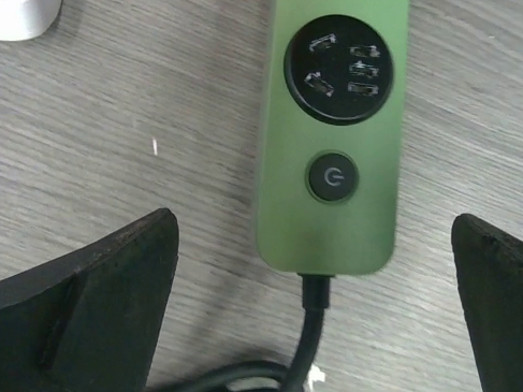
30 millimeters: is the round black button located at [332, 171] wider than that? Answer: No
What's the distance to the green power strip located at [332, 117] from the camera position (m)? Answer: Around 0.15 meters
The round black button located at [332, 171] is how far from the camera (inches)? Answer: Around 6 inches
